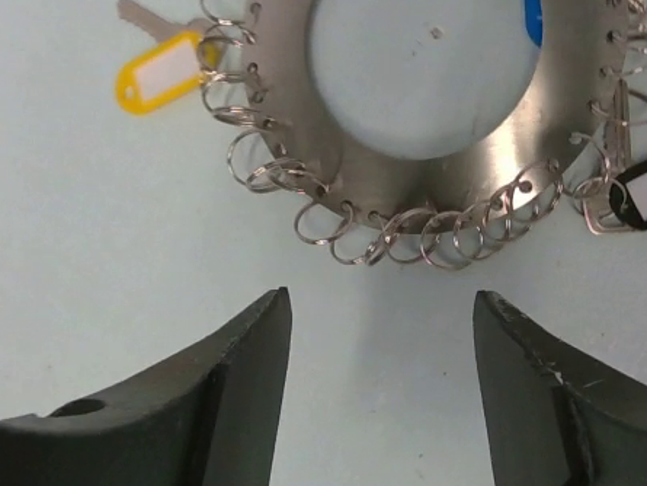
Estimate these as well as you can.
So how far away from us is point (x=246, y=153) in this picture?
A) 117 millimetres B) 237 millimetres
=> B
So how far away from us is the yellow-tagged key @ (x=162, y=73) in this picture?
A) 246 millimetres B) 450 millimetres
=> A
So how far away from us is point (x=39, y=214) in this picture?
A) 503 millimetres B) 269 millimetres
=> B
